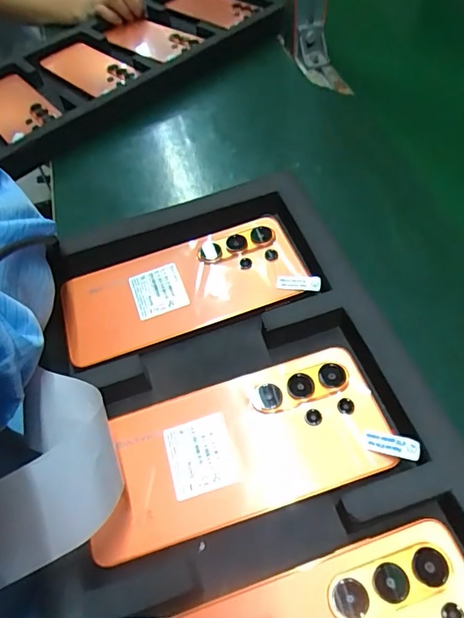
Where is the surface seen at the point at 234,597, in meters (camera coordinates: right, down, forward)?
(0.001, 0.136, 0.214)

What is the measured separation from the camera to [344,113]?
527 millimetres

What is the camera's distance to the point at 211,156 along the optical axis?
1.744 feet

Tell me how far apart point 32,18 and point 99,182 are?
457 mm

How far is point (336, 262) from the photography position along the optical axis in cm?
30.6

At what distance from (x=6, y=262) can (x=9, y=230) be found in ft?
0.060

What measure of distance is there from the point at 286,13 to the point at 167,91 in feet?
0.679

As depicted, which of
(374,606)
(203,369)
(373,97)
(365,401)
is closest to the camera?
(374,606)

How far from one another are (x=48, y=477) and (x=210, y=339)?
0.137 m

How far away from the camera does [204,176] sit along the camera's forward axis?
0.519 m

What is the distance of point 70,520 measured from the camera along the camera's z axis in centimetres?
20.2

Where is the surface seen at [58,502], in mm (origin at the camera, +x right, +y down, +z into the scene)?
(-76, 85, 200)

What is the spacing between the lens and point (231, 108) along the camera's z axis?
570mm

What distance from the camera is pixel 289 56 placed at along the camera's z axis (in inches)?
25.16

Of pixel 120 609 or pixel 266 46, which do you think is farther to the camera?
pixel 266 46

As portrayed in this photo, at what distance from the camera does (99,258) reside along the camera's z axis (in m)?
0.337

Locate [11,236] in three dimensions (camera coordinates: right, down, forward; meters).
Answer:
(-0.118, -0.038, 0.242)

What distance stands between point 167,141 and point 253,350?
1.142 ft

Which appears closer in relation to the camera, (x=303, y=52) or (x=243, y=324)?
(x=243, y=324)

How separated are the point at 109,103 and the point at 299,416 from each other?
484 millimetres

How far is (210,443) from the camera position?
0.257m

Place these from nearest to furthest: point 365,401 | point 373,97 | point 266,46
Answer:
point 365,401 < point 373,97 < point 266,46
